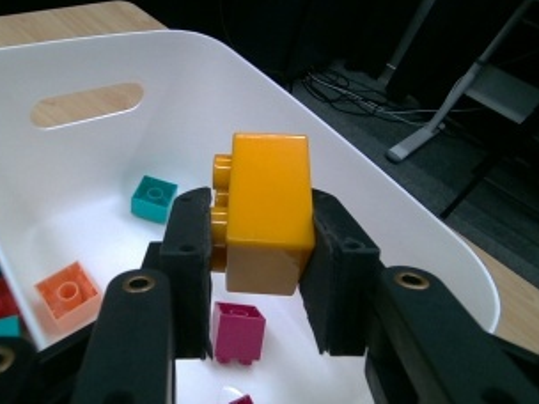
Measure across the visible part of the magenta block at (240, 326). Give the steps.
Actual size ≈ 3.7 cm
Endpoints: (237, 361), (242, 305)
Size in pixels = √((242 − 237)² + (361 − 305)²) = 56 px
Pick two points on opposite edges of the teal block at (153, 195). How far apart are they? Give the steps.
Actual size ≈ 3.6 cm
Endpoints: (146, 218), (159, 179)
Size in pixels = √((159 − 146)² + (218 − 179)²) = 41 px
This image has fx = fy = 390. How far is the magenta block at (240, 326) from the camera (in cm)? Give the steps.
Distance = focal length × actual size / size in pixels = 390 × 3.7 / 56 = 25.8 cm
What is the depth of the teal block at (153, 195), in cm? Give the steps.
Distance = focal length × actual size / size in pixels = 390 × 3.6 / 41 = 34.2 cm
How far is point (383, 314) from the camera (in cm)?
6.7
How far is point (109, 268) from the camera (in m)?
0.296
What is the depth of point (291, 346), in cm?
28.5
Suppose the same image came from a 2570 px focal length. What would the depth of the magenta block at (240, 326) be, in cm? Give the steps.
Distance = focal length × actual size / size in pixels = 2570 × 3.7 / 56 = 169.8 cm
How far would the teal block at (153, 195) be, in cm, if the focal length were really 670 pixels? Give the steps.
Distance = focal length × actual size / size in pixels = 670 × 3.6 / 41 = 58.8 cm
